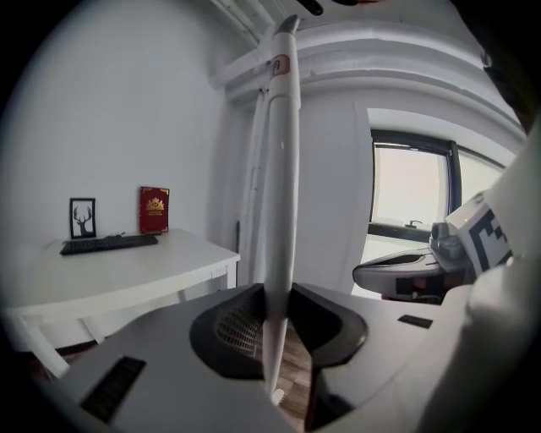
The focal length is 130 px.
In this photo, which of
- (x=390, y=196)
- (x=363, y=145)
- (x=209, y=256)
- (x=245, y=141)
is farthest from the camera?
(x=245, y=141)

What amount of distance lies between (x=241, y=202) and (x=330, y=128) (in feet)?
3.359

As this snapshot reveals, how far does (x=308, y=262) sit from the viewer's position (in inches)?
36.23

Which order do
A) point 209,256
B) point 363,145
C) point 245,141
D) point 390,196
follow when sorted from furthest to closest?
point 245,141 > point 390,196 > point 363,145 > point 209,256

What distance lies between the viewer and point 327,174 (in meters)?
0.829

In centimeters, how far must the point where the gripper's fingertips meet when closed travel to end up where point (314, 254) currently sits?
87.1

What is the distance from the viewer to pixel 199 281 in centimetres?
37.4

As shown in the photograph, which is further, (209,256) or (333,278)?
(333,278)

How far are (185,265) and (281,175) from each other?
1.449 ft

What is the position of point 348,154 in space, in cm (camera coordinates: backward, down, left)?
(-74.4, -43.7, -51.9)

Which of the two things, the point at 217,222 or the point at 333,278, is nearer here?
the point at 333,278

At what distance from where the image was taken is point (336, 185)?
2.632 ft

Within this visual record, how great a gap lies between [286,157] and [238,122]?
1.394 meters

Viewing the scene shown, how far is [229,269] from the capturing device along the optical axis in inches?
19.02

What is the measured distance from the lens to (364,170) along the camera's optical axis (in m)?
0.701

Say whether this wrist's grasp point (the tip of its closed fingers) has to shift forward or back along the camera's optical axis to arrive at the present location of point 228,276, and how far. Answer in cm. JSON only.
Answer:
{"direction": "forward", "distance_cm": 37.1}

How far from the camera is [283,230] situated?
7.5 cm

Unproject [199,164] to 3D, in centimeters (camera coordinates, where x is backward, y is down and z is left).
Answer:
(-82.8, -39.8, 54.5)

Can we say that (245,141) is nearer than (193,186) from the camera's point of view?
No

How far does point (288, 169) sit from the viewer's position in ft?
0.232

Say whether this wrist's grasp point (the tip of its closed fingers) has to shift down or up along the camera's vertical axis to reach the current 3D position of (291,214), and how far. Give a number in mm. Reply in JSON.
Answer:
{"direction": "up", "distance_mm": 56}

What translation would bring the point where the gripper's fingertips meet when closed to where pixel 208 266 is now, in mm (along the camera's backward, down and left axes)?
(-270, 108, 220)

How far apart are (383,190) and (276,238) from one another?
4.252 ft

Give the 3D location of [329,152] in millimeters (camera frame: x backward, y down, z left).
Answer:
(-810, -469, -403)

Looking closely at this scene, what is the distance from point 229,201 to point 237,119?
823mm

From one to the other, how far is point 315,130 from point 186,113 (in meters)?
0.958

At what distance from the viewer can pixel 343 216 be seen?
790mm
